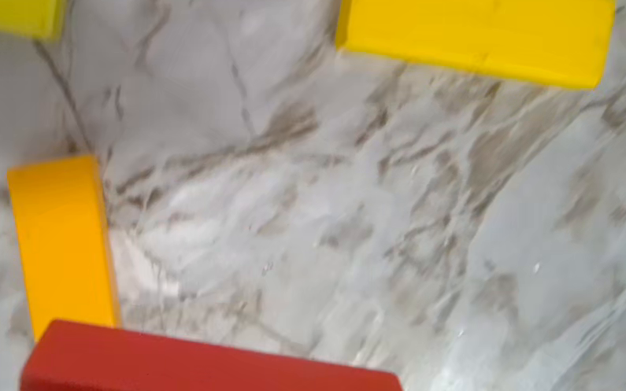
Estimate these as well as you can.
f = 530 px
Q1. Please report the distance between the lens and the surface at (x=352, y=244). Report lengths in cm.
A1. 21.4 cm.

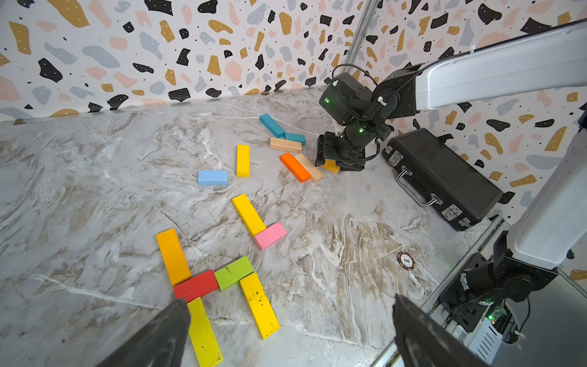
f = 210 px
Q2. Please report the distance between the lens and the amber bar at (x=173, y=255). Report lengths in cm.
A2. 34.0 cm.

